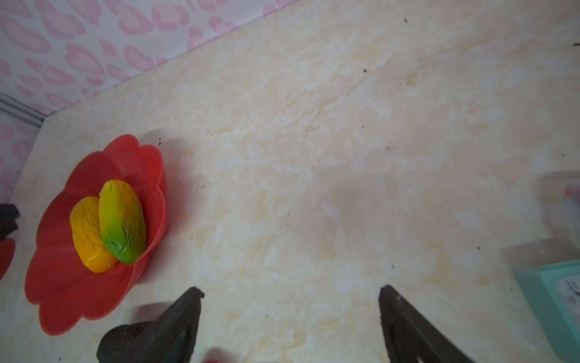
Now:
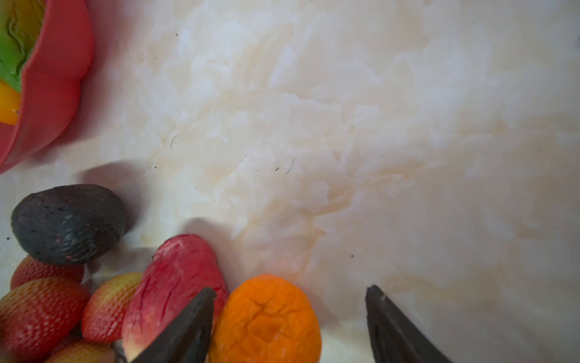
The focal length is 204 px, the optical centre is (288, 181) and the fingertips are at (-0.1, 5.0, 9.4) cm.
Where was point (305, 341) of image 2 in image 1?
out of view
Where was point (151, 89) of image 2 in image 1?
[195, 256]
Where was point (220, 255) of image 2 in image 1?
out of view
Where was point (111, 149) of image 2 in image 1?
[162, 292]
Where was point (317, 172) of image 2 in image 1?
[288, 320]
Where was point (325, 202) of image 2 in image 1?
[292, 340]
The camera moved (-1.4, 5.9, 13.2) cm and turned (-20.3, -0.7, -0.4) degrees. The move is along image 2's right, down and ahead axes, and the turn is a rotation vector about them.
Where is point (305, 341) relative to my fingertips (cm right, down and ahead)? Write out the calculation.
Match in image 1: out of view, so can't triangulate
Depth by eye ≈ 8.6 cm
Right of the camera ≈ 0.7 cm
Down from the camera ≈ 6.3 cm
Offset = (right, down, depth) − fingertips = (0.7, 6.3, 8.6) − (-0.1, 5.0, 9.4) = (0.8, 1.3, -0.8) cm
Between the fingers? yes
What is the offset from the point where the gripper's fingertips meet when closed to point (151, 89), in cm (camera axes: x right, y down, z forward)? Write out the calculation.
Match in image 1: (195, 256)
Lens distortion: small, but non-square pixels can throw off triangulation
Depth by eye ≈ 15.7 cm
Right of the camera ≈ -10.5 cm
Down from the camera ≈ -6.7 cm
Offset = (right, down, depth) − fingertips = (-10.5, -6.7, 15.7) − (-0.1, 5.0, 9.4) = (-10.4, -11.7, 6.3) cm
Between the fingers? no
